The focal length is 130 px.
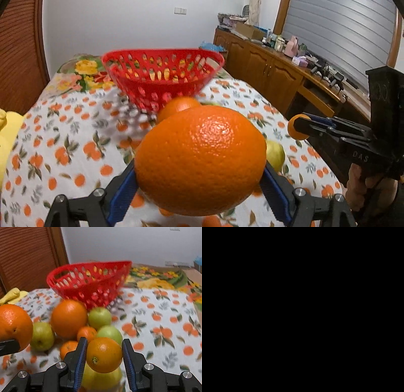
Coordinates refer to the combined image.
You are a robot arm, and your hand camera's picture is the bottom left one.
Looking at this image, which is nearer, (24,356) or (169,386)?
(169,386)

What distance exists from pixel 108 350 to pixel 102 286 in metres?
0.191

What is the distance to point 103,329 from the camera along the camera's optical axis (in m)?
0.221

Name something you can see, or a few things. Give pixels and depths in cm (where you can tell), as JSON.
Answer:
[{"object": "yellow-green pear", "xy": [101, 379], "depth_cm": 14.9}, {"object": "brown slatted wardrobe", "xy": [2, 236]}, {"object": "white cloth", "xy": [160, 319], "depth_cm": 28.0}]

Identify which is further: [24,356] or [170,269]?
[170,269]

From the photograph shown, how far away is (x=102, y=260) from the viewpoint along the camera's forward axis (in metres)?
2.275

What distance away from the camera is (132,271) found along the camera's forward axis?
1.247 meters

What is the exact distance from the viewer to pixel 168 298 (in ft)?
1.115

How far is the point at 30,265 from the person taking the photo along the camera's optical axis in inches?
40.68

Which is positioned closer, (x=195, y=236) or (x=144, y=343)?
(x=144, y=343)

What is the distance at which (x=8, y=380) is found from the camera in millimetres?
200

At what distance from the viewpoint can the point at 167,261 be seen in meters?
1.858

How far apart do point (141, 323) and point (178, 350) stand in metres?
0.107

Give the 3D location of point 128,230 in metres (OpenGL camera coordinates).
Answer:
(0.432, 1.252, -1.784)

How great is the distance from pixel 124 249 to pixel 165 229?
79.5 centimetres

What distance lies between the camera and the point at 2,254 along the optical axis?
0.730 m

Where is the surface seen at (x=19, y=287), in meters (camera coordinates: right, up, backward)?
(-0.704, 0.186, -0.950)

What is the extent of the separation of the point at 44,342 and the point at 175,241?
2187mm
